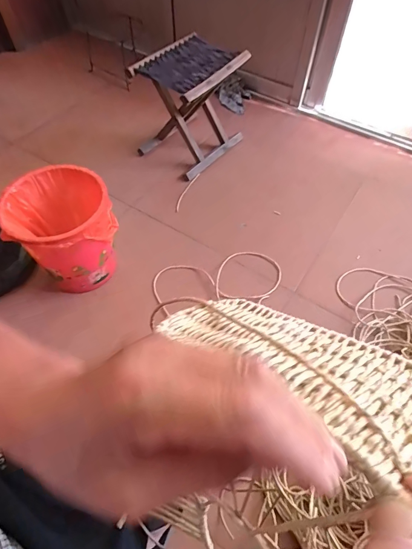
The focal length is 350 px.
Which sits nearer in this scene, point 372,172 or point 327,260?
point 327,260

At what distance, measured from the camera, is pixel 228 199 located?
3.793 feet

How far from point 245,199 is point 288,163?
1.056 feet

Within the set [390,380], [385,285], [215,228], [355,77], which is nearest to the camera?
[390,380]

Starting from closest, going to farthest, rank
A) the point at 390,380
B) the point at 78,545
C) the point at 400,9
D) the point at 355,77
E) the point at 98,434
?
the point at 98,434
the point at 390,380
the point at 78,545
the point at 400,9
the point at 355,77

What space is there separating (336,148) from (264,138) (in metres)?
0.279

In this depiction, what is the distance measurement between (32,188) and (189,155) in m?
0.624

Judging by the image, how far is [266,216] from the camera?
1148 millimetres

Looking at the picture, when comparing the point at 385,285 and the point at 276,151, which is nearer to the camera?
the point at 385,285

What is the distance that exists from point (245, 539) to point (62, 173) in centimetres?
89.5

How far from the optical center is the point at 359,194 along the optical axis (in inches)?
47.50

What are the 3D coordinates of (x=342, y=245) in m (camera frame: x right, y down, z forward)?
(0.421, -0.089, 1.094)

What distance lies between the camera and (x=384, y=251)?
1.067 meters

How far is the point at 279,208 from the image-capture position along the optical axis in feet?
3.811

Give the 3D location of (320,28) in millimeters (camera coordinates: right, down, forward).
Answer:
(409, -882, 1274)

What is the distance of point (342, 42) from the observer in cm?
129.7

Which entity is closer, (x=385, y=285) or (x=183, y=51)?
(x=385, y=285)

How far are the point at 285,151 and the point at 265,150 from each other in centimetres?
8.3

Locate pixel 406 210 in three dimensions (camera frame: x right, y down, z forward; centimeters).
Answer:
(67.1, -21.6, 118.6)

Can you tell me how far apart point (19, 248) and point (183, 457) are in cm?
110.7

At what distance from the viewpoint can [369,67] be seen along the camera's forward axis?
1.429 m

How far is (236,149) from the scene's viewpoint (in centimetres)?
133.0

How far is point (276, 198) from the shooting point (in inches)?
47.55
